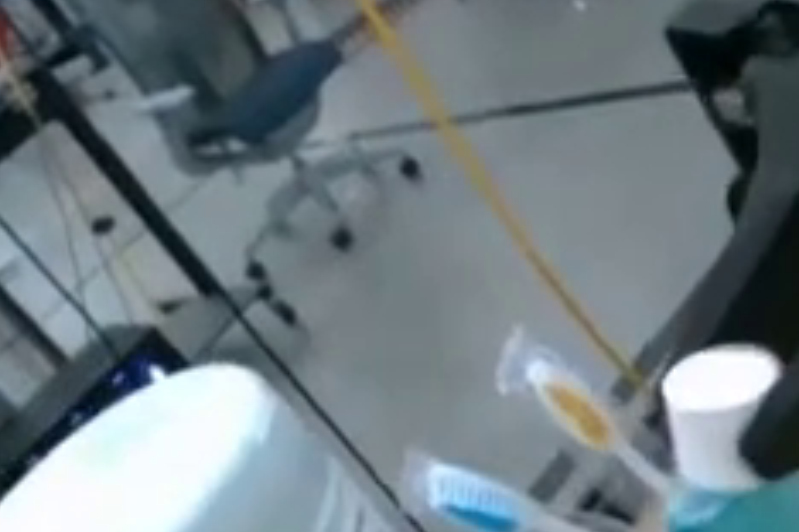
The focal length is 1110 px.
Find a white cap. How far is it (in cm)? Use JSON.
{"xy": [718, 383], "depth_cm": 21.0}
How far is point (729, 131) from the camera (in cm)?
29.6
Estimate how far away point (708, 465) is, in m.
0.209
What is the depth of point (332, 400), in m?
2.772
